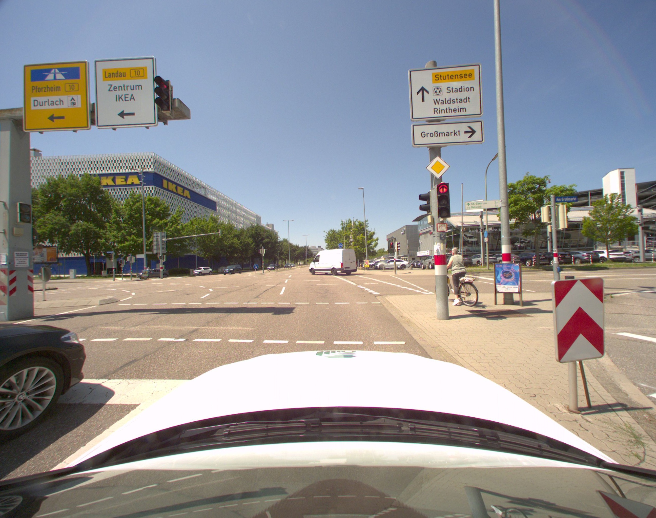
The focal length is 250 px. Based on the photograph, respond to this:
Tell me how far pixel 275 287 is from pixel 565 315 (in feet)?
38.5

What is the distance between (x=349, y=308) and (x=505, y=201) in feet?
73.7

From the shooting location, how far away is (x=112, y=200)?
5149 centimetres

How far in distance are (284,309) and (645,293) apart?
1228 cm

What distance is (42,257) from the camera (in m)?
38.5

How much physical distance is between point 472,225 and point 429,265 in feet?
71.3

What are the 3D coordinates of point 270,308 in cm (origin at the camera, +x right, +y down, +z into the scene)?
(-191, 156, 758)

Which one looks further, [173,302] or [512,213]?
[512,213]

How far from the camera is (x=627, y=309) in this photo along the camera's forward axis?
6.29m

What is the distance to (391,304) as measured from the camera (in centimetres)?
797

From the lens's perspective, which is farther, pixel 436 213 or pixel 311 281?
pixel 436 213

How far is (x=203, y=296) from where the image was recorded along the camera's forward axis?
10.8 metres

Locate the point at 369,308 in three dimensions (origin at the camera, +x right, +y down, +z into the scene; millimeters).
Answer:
(1132, 1521, 7430)

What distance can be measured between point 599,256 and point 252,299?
36124mm

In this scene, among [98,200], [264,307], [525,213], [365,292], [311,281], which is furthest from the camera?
[98,200]

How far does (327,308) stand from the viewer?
7.63 metres

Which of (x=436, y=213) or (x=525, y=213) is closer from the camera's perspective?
(x=525, y=213)

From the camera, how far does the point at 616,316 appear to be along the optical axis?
5751mm

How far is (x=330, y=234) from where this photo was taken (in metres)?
65.3

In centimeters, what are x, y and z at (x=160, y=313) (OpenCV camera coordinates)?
(-507, 161, 721)

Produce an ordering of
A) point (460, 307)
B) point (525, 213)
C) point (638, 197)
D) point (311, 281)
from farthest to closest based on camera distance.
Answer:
point (638, 197)
point (525, 213)
point (311, 281)
point (460, 307)

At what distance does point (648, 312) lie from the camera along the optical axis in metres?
5.94

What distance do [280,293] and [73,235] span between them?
51272mm
